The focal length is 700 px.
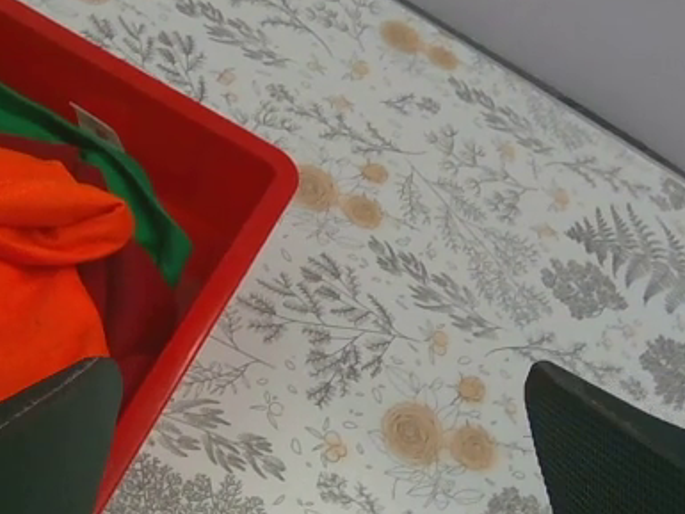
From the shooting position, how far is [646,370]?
507mm

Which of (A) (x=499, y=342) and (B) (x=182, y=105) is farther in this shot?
(A) (x=499, y=342)

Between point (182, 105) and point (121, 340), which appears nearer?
point (121, 340)

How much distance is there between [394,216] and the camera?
19.68 inches

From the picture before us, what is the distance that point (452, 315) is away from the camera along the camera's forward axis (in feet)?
1.544

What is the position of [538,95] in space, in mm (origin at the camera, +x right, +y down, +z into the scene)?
(175, -144, 637)

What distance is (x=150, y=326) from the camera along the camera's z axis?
1.107ft

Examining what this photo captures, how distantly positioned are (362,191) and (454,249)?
78 mm

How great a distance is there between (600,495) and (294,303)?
33.1 centimetres

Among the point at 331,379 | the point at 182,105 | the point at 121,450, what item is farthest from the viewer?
the point at 331,379

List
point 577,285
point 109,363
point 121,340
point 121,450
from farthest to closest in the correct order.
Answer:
point 577,285
point 121,340
point 121,450
point 109,363

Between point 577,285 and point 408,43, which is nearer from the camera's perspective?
point 577,285

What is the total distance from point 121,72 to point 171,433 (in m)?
0.197

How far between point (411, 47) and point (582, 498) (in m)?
0.540

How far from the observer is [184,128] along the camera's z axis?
15.19 inches

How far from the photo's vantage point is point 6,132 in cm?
38.1

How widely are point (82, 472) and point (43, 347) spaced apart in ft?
0.543

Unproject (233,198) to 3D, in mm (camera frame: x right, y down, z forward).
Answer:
(-63, -33, 404)

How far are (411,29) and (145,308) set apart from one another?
1.291ft

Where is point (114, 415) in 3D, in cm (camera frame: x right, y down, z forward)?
(-4.9, 3.4, 14.8)

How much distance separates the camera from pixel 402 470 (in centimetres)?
39.8

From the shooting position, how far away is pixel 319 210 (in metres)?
0.477

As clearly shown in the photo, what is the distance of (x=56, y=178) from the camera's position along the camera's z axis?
31.6 cm
